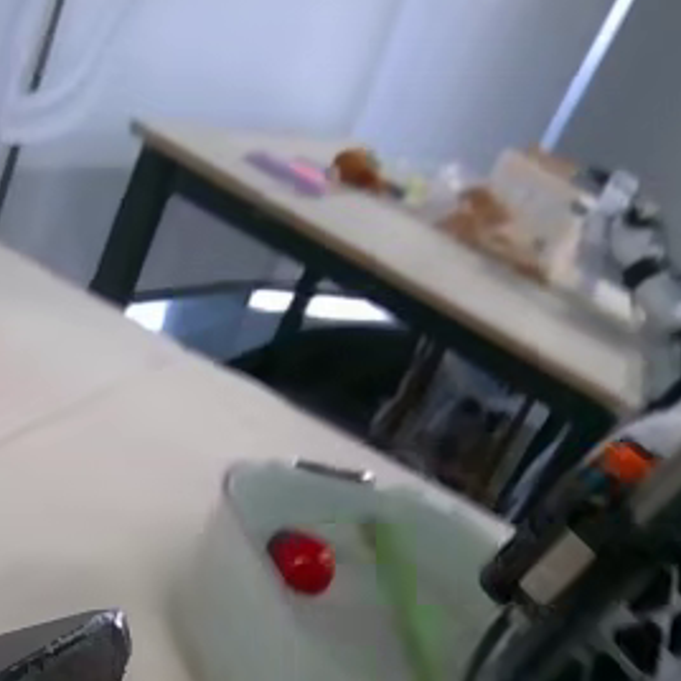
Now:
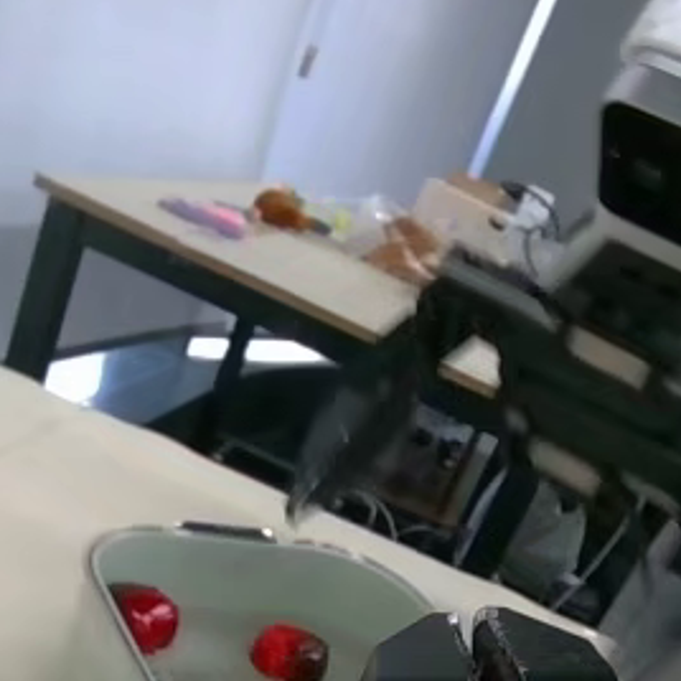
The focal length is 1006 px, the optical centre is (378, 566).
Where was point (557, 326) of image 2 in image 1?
moved
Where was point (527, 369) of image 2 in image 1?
moved
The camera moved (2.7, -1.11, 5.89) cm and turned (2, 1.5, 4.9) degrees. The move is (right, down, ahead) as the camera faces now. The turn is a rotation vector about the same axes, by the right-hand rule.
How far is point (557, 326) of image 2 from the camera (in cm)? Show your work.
In image 1: it moved, so can't triangulate
Estimated depth ≈ 24.8 cm
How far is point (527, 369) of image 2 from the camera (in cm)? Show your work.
In image 1: it moved, so can't triangulate
Estimated depth ≈ 25.5 cm
